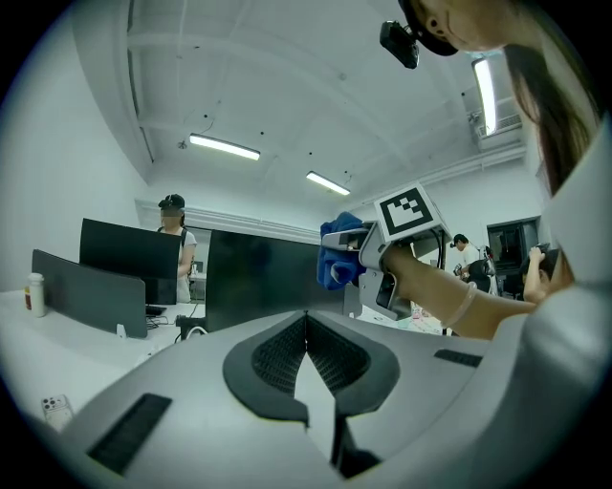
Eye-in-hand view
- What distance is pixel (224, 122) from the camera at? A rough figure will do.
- 1.93 meters, roughly.
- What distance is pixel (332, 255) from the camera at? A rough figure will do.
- 0.24 meters, roughly.
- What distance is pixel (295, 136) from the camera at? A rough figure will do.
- 2.36 meters, roughly.
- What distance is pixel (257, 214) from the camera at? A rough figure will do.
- 3.48 meters, roughly.
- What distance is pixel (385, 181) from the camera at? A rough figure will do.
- 3.28 meters, roughly.
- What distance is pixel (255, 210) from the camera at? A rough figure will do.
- 3.46 meters, roughly.
